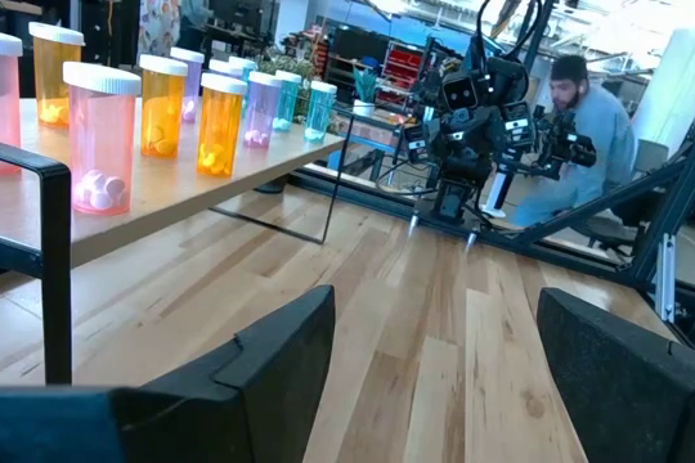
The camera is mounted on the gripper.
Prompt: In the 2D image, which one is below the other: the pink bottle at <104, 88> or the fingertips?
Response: the fingertips

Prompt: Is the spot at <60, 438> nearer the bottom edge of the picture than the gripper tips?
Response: yes

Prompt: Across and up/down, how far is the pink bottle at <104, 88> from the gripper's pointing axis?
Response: left: 5.2 inches, then up: 2.1 inches

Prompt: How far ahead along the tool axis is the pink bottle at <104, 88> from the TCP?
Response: about 3.1 inches

